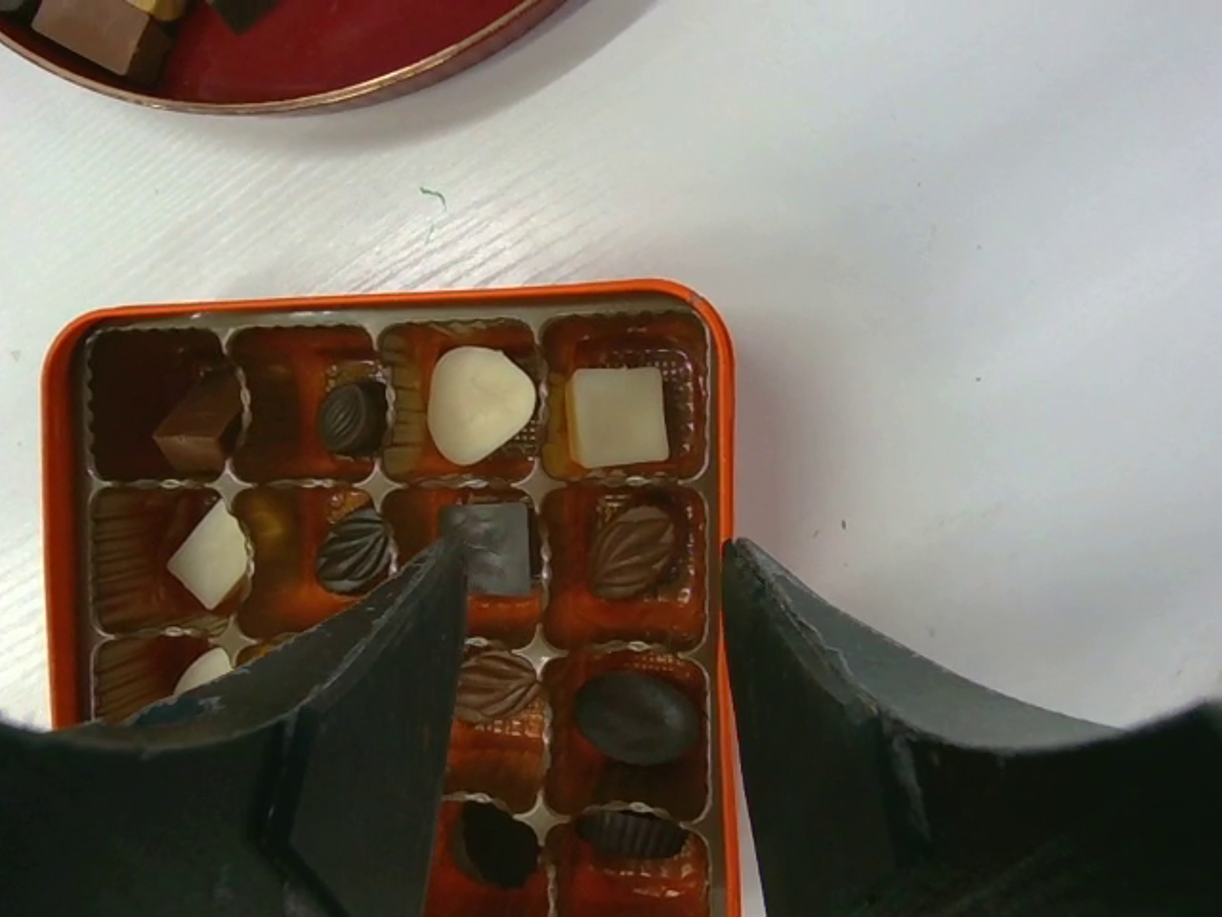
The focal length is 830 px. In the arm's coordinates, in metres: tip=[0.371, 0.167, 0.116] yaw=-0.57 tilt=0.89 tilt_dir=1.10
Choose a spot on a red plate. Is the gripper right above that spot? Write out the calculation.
Red plate: at (337, 52)
Spot straight below the gripper: (629, 519)
Gap right in the image ≈ -0.095 m
Gap up in the image ≈ 0.147 m
Image right, in the arm's axes = (cos(yaw), sin(yaw)) = (cos(-0.57), sin(-0.57)) = (0.842, -0.540)
Image up, in the arm's axes = (-sin(yaw), cos(yaw)) = (0.540, 0.842)
Move = gap right × image right + gap up × image up = -0.095 × (0.842, -0.540) + 0.147 × (0.540, 0.842) = (-0.001, 0.175) m
Goal = tip + move = (0.371, 0.167) + (-0.001, 0.175) = (0.370, 0.342) m
Length of the move = √((-0.001)² + 0.175²) = 0.175 m
Lined up (within 0.02 m)? 0.175 ≥ 0.02, so no
